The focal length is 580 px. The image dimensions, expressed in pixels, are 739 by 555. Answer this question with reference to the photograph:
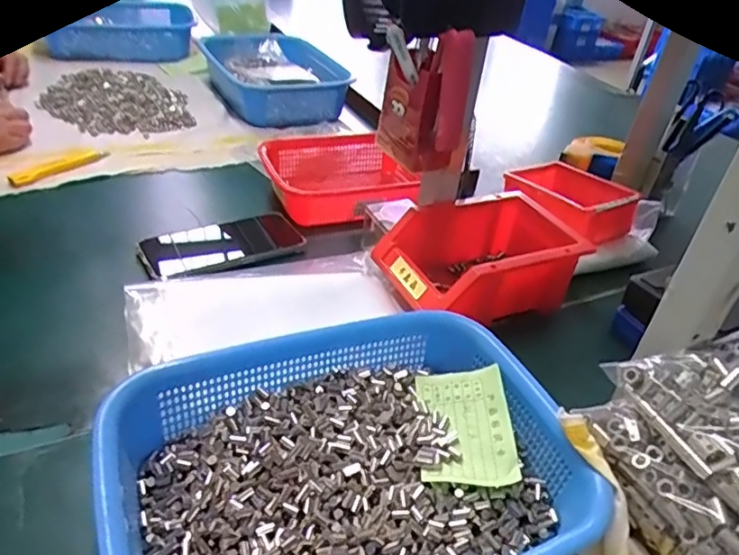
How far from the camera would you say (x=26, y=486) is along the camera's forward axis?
0.392 m

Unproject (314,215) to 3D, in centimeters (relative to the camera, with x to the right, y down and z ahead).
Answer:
(-6.5, -7.3, 68.8)

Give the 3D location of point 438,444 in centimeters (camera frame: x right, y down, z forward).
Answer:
(4.8, 11.6, 40.4)

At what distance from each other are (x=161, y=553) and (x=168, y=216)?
0.513m

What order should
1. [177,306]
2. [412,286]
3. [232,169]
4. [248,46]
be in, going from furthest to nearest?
[248,46] → [232,169] → [412,286] → [177,306]

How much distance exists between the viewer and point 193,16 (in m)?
1.137

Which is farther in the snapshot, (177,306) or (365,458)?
(177,306)

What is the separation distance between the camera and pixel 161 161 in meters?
0.818

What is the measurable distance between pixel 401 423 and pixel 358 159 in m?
0.551

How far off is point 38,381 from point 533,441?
388mm

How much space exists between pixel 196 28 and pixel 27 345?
839 millimetres

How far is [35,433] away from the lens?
0.425 m

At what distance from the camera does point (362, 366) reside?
1.504 ft

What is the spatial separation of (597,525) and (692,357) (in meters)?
0.129

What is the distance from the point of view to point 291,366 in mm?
433

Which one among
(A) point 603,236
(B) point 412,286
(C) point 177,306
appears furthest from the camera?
(A) point 603,236

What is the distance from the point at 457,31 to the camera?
478 mm

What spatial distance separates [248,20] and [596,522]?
1.045m

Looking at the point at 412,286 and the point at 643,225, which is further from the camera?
the point at 643,225

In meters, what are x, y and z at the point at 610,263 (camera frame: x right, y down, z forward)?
(0.271, -0.016, 0.656)

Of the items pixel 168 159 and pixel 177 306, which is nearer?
pixel 177 306

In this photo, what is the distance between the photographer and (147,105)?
90.7cm

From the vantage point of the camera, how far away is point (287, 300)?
543 mm
